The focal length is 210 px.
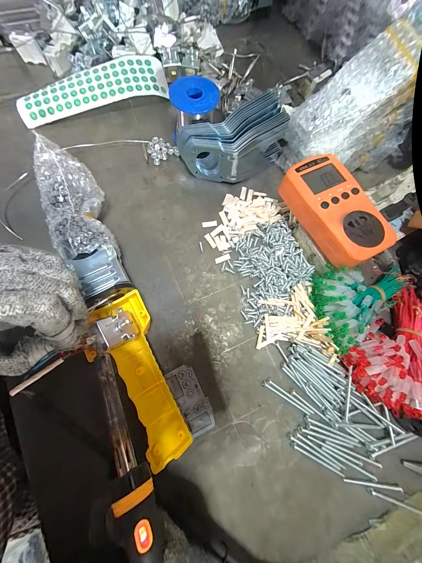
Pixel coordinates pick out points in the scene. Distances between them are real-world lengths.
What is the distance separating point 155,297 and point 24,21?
1.599 feet

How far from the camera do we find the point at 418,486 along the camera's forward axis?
0.690ft

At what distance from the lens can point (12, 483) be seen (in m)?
0.183

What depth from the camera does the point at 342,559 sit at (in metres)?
0.191

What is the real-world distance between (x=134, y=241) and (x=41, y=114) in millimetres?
241

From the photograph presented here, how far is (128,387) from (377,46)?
42.3 centimetres

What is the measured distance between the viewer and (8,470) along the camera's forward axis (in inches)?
7.43

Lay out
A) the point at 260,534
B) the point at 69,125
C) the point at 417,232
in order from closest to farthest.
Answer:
the point at 260,534 → the point at 417,232 → the point at 69,125

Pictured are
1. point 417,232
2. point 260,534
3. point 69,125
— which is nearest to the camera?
point 260,534

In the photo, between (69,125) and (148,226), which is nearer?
(148,226)

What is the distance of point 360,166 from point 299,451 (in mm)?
375

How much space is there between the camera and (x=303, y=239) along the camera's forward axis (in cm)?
25.6

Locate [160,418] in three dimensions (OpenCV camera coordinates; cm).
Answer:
(-5.1, 13.6, 20.5)

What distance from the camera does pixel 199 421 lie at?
0.716 ft

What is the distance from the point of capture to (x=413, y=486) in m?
0.210

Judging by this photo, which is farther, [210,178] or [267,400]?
[210,178]

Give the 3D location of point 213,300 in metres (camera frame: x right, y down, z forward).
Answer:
(0.003, 0.023, 0.253)

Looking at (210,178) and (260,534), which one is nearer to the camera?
(260,534)

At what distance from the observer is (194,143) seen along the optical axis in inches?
9.91

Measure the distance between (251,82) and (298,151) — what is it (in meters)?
0.141

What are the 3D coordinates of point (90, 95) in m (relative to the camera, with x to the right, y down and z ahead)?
(-0.175, -0.268, 0.298)

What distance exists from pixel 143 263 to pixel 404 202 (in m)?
0.317

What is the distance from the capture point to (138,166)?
0.293 meters
